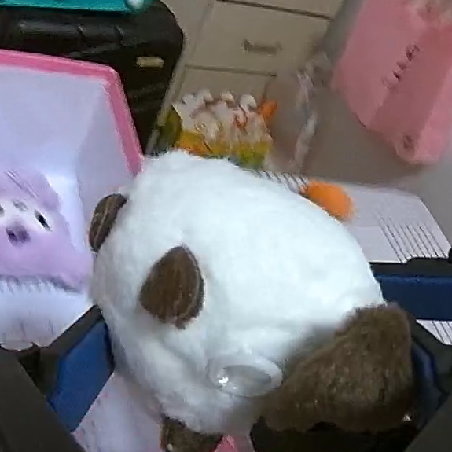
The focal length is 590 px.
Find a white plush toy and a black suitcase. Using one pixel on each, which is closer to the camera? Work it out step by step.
White plush toy: at (240, 303), depth ≈ 12.2 cm
Black suitcase: at (140, 47), depth ≈ 99.9 cm
Comparison: 12.2 < 99.9
Answer: white plush toy
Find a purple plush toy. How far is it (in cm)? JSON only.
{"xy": [9, 228], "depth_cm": 36.2}
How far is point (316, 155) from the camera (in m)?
1.477
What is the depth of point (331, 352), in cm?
11.5
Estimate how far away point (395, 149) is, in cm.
114.0
